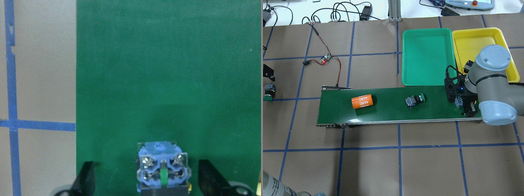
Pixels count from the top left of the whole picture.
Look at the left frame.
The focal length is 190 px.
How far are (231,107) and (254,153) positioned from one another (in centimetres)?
4.3

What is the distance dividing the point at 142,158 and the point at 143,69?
6.5 centimetres

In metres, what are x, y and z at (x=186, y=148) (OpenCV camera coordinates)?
(0.043, 0.040, 0.151)

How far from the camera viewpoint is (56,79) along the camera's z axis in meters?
0.212

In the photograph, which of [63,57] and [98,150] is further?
[63,57]

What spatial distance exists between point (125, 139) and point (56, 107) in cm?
10.8

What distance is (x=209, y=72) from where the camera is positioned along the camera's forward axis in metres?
0.142

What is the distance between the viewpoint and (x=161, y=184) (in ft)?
0.440

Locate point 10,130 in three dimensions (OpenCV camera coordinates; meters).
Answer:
(-0.141, 0.038, 0.221)

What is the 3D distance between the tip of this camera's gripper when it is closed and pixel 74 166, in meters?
0.107

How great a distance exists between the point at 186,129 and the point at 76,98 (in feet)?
0.287

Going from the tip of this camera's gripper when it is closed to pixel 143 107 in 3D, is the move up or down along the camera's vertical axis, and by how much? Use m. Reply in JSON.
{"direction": "up", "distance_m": 0.050}

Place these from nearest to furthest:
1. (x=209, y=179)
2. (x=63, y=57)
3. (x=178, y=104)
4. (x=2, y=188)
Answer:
(x=209, y=179), (x=178, y=104), (x=63, y=57), (x=2, y=188)

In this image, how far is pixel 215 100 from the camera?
0.145 m

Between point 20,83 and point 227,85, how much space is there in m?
0.209

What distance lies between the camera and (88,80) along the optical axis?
5.57 inches

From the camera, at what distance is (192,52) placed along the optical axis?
0.460ft

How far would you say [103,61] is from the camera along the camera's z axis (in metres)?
0.140

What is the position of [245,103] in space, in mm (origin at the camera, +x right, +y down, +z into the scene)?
(88, 4, 145)

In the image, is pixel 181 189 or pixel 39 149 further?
pixel 39 149

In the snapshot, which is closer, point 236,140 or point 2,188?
point 236,140

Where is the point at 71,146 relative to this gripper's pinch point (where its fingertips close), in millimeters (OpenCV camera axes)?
(-83, 0, 63)

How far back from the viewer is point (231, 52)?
140 mm

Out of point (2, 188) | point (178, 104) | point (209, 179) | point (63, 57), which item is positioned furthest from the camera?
point (2, 188)

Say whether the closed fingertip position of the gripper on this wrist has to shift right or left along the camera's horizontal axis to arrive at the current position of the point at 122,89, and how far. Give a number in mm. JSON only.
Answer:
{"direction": "left", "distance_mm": 18}

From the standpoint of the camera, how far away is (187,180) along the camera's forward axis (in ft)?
0.448

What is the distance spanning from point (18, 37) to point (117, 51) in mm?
134
